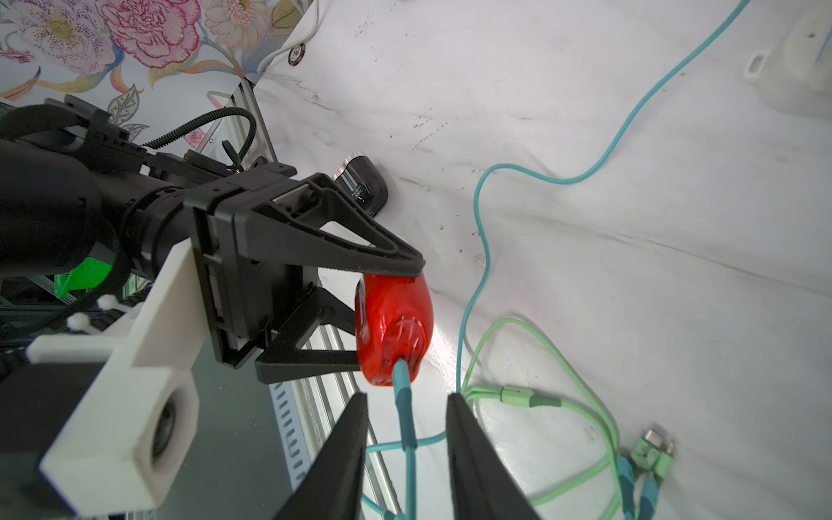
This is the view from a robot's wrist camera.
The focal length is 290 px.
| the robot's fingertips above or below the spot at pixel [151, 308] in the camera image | below |
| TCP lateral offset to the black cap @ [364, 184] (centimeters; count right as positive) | -4.8 |
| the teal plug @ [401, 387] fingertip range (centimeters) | 2.5 |
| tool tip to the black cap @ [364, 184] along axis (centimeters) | 24.8 |
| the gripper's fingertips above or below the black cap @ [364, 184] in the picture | below |
